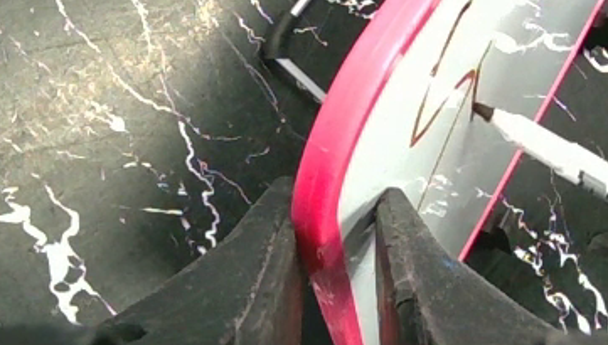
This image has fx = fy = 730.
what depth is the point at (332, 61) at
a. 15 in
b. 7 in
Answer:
a
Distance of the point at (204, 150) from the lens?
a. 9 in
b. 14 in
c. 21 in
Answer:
b
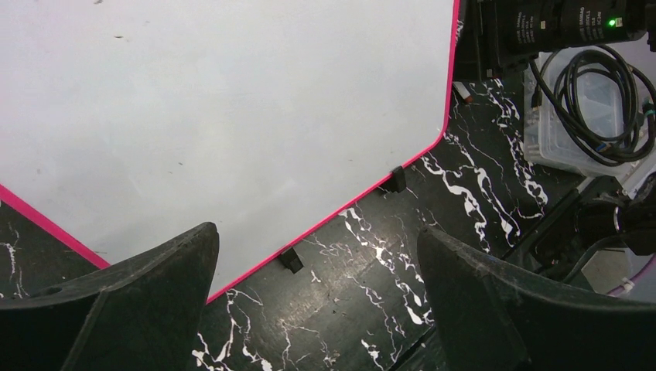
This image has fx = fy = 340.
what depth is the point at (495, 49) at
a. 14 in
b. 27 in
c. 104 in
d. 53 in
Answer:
a
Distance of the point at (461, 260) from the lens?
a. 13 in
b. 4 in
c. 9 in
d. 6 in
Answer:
b
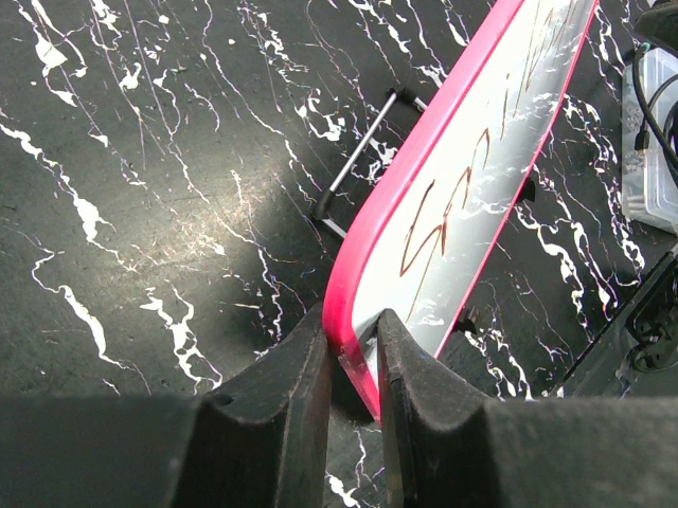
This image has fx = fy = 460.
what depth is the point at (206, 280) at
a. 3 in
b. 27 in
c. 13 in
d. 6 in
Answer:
c
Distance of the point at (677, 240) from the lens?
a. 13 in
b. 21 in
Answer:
b
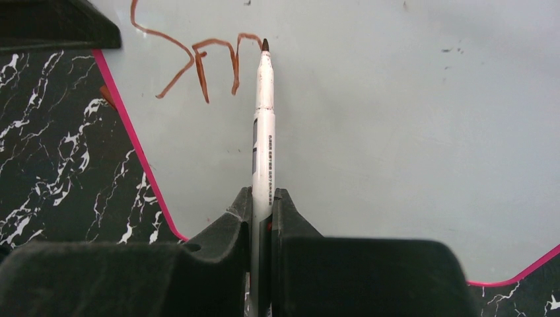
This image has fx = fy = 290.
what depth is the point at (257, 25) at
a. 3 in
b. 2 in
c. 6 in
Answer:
c
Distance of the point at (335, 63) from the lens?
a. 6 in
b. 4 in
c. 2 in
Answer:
a
